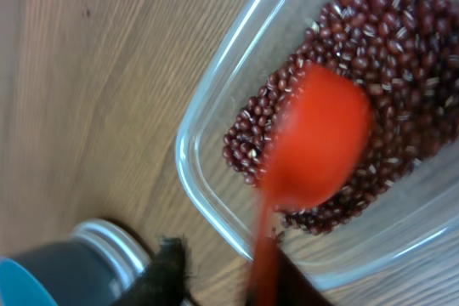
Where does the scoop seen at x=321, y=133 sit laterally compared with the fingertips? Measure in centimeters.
Right by 4.5 cm.

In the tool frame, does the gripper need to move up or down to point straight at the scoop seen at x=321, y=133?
Up.

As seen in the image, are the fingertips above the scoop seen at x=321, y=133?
No.

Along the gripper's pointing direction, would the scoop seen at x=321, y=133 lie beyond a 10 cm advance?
No.

